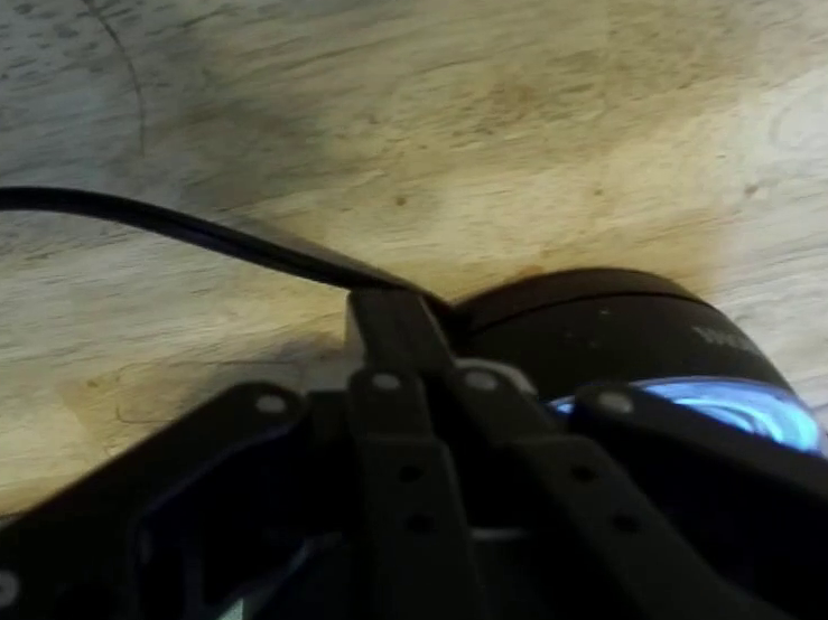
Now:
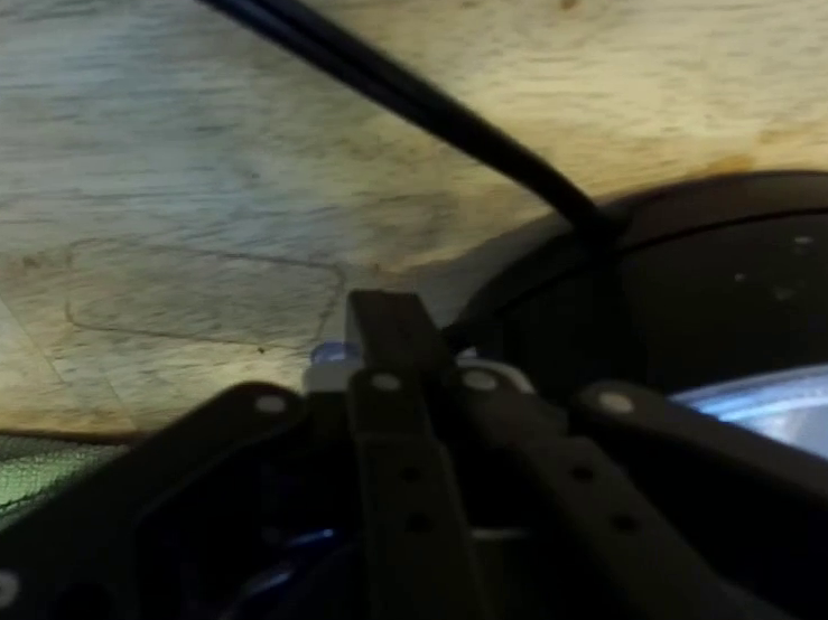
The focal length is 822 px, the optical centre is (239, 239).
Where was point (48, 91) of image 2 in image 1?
[102, 282]
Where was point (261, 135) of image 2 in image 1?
[234, 290]
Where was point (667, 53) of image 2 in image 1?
[466, 219]
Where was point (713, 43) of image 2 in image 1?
[491, 211]
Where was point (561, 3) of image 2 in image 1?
[397, 203]
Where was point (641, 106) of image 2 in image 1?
[462, 247]
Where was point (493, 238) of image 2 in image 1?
hidden
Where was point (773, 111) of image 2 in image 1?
[543, 240]
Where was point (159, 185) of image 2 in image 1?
[174, 326]
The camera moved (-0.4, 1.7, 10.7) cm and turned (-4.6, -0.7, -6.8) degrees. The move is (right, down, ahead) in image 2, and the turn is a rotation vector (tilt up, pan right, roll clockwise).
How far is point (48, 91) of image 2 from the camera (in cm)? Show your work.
Same point in image 1: (102, 282)
Lens distortion: small
Without the rotation = (102, 282) rotated by (4.6, 0.7, 6.8) degrees = (112, 200)
Shift in y = 200 - 91 = 109 px
Pixels from centre = 200 - 239 = -39 px
Depth = (focal length × move down - pixels from centre × move ahead) / shift = (822 × 1.7 - (-39) × 10.7) / 109 = (1397.4 - (-417.3)) / 109 = 1814.7 / 109 = 16.6 cm
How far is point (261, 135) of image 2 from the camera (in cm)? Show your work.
Same point in image 1: (234, 290)
Lens distortion: small
Without the rotation = (234, 290) rotated by (4.6, 0.7, 6.8) degrees = (242, 224)
Shift in y = 224 - 135 = 89 px
Pixels from centre = 224 - 239 = -15 px
Depth = (focal length × move down - pixels from centre × move ahead) / shift = (822 × 1.7 - (-15) × 10.7) / 89 = (1397.4 - (-160.5)) / 89 = 1557.9 / 89 = 17.5 cm
